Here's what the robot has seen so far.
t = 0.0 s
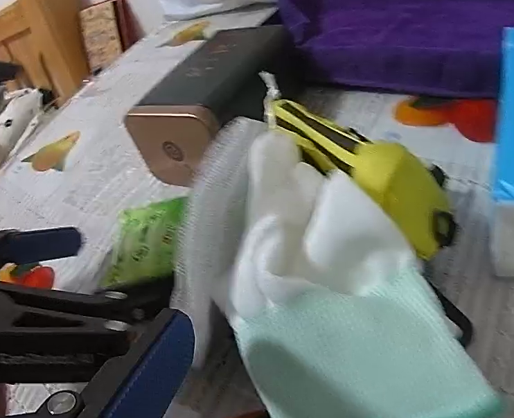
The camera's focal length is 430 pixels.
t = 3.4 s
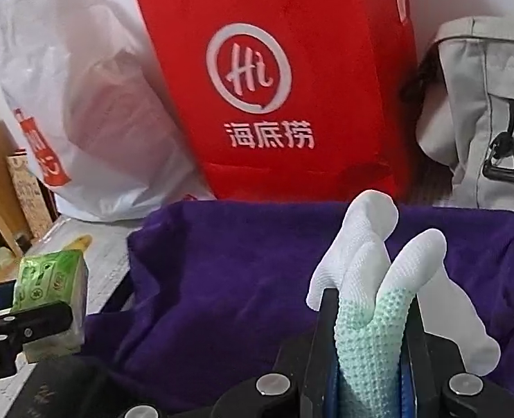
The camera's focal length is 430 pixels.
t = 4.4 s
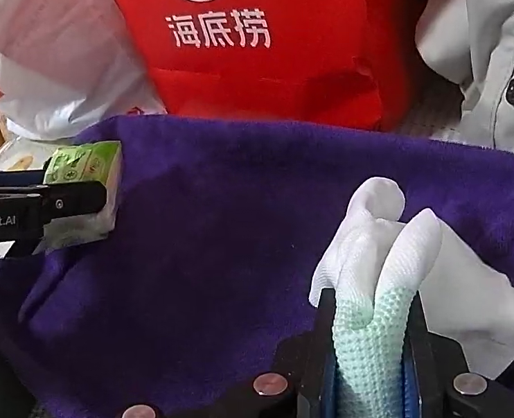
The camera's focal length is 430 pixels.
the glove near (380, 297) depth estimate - 99 millimetres
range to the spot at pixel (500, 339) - 116 millimetres
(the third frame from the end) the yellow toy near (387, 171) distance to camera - 145 millimetres
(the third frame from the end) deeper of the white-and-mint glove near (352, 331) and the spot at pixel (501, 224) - the spot at pixel (501, 224)
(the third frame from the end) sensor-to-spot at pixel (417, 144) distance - 260 millimetres
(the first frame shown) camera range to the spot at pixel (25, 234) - 239 millimetres
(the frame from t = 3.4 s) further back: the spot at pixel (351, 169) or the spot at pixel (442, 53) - the spot at pixel (351, 169)
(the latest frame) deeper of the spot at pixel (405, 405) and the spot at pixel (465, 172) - the spot at pixel (465, 172)
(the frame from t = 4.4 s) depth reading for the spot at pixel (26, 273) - 284 millimetres
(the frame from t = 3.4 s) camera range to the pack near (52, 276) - 268 millimetres
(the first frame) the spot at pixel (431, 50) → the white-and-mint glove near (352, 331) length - 224 millimetres
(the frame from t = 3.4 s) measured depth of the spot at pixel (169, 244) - 424 millimetres
